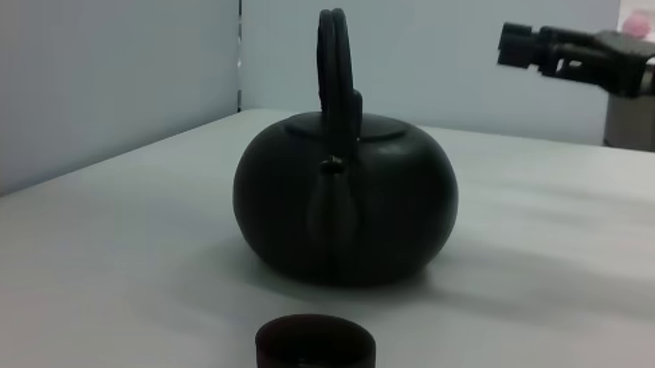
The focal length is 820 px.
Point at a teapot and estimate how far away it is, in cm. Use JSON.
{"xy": [346, 215], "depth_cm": 42.4}
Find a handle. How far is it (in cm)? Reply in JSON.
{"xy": [337, 65], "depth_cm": 44.3}
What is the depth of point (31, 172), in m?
0.670
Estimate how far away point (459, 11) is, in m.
0.843
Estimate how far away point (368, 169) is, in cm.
44.1
